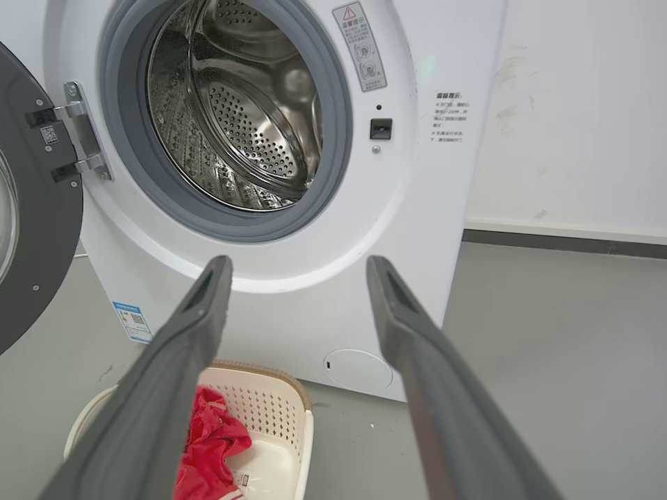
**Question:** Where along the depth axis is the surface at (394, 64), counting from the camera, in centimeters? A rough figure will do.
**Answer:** About 34cm from the camera.

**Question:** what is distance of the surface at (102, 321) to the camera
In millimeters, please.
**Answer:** Around 800mm.

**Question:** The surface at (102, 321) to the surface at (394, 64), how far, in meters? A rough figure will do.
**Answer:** Somewhere around 0.86m.

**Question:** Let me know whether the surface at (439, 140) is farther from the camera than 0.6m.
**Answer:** No

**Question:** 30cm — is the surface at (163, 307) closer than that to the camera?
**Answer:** No

